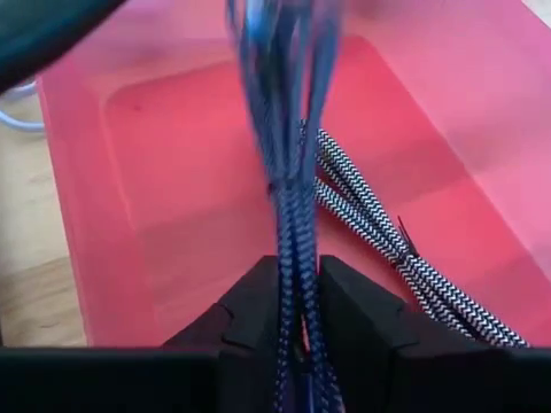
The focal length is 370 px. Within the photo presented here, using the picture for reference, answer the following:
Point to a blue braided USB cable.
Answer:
(287, 138)

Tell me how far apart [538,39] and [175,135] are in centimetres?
26.0

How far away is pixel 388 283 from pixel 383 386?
115 mm

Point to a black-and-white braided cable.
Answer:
(402,258)

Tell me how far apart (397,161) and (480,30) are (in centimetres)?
14.0

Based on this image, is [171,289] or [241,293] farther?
[171,289]

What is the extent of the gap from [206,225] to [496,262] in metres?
0.141

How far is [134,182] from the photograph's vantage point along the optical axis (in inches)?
7.06

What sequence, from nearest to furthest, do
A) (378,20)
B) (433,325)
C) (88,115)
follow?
(433,325)
(88,115)
(378,20)

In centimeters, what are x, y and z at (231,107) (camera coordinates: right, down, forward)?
(-2.5, -5.6, 20.8)

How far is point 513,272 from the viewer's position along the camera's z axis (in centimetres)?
17.9

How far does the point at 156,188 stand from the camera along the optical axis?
17.9cm

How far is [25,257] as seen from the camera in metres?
0.161

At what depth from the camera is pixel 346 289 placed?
0.082 metres

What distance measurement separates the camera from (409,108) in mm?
222

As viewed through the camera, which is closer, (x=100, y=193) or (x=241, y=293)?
(x=241, y=293)

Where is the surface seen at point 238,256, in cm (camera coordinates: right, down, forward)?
(-1.7, 2.3, 16.9)

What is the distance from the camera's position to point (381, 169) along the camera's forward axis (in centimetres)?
19.9

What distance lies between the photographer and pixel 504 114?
227 millimetres
